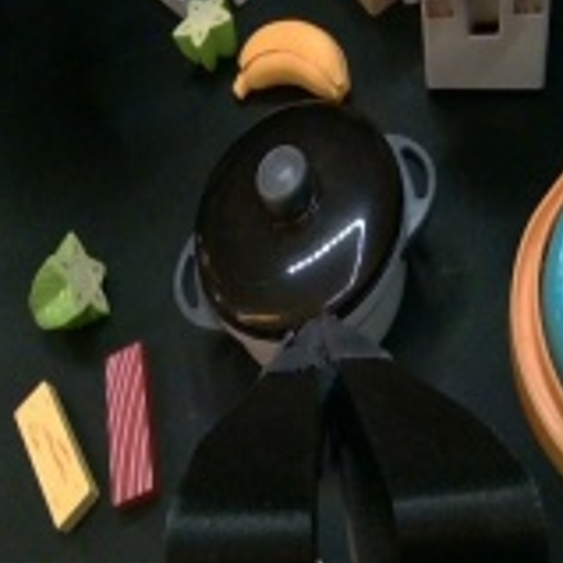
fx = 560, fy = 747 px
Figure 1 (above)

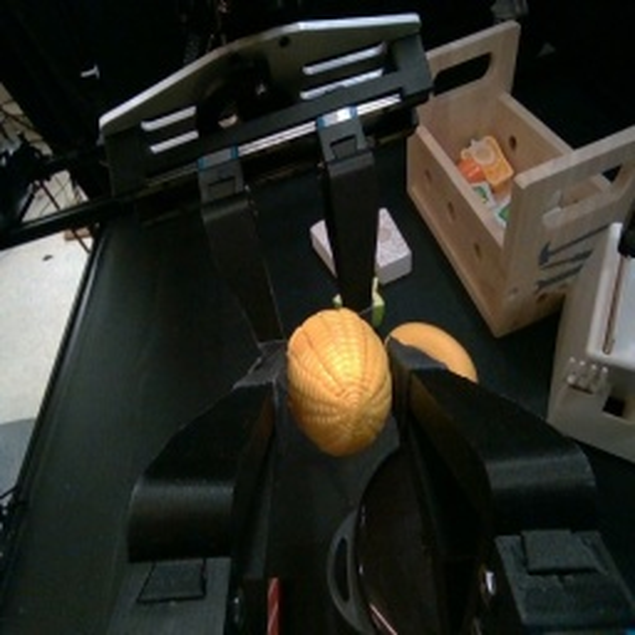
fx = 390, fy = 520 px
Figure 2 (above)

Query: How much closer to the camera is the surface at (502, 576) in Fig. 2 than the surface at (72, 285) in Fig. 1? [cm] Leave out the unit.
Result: 33.3
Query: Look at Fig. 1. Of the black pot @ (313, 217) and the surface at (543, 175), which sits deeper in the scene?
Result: surface at (543, 175)
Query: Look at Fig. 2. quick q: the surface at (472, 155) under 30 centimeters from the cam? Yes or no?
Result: no
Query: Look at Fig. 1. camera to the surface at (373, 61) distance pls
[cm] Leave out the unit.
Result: 42.5
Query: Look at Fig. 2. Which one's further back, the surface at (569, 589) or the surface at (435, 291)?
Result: surface at (435, 291)
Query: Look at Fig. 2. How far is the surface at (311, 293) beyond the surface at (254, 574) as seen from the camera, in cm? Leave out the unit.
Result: 37.4
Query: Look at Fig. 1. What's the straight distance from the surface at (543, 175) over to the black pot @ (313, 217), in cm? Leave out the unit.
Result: 16.1
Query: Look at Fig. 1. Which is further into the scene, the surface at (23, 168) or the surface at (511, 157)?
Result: surface at (23, 168)
